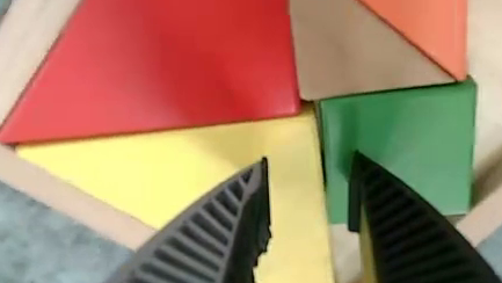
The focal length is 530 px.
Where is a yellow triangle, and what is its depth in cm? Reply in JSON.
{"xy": [147, 174], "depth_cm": 13.6}
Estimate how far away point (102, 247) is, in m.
0.156
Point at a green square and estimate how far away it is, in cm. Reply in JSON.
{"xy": [415, 131], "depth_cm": 13.0}
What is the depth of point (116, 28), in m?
0.117
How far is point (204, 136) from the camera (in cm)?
13.0
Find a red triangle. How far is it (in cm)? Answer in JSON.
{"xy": [176, 41], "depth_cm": 11.9}
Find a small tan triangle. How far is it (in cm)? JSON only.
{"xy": [351, 52], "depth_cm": 12.1}
